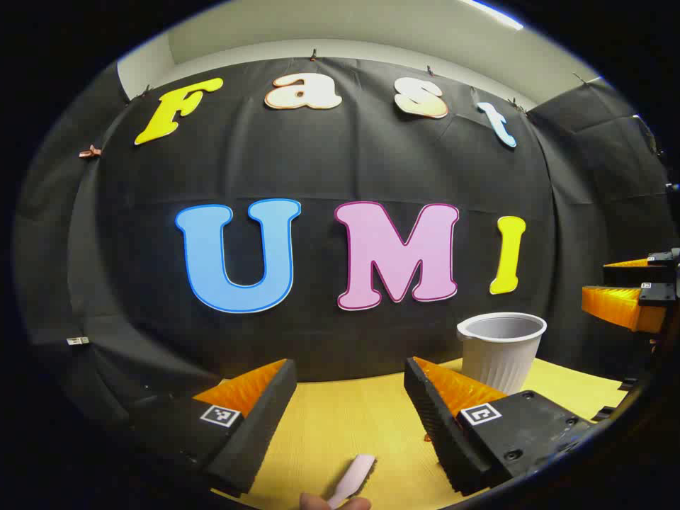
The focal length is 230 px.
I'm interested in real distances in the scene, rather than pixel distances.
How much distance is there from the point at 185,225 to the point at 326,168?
0.408 meters

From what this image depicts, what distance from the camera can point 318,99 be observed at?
513 millimetres

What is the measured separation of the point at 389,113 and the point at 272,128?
347mm

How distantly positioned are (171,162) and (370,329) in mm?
816

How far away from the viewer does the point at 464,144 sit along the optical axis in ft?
1.993

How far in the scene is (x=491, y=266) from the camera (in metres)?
0.630

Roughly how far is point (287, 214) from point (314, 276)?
0.623 ft

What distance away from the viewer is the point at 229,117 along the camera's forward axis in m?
0.487

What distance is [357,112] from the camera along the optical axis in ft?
1.749

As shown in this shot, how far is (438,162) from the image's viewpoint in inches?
23.20

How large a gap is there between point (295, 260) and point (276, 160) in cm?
29.8

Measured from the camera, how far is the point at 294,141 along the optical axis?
52.2 centimetres

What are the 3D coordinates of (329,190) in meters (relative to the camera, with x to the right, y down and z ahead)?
(-0.026, -0.185, 0.548)

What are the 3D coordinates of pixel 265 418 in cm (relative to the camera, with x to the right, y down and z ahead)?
(-3.6, 8.8, 7.7)

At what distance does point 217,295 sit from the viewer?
0.517 metres

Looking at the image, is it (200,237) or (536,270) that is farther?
(536,270)

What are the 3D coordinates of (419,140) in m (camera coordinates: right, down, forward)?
(0.236, -0.391, 0.569)

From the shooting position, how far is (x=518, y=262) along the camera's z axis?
2.157 ft

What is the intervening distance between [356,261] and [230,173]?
1.388 feet
